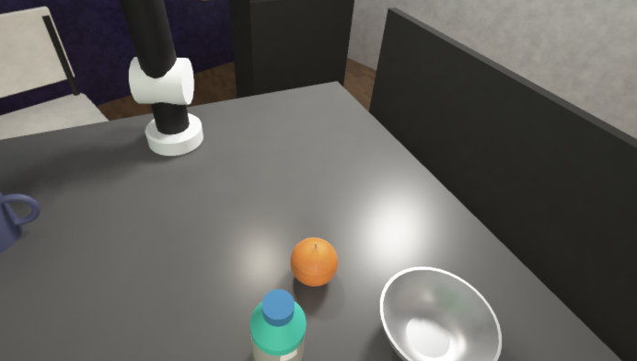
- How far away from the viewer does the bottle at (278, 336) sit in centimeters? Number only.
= 34.0
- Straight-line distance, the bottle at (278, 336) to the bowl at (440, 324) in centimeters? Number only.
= 21.7
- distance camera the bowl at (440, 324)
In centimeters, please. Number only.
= 45.6
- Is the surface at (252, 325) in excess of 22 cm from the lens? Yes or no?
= yes
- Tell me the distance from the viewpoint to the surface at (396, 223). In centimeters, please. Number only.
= 57.4
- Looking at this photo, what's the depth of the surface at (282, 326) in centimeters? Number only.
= 33.9
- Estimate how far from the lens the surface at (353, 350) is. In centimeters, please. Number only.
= 42.8
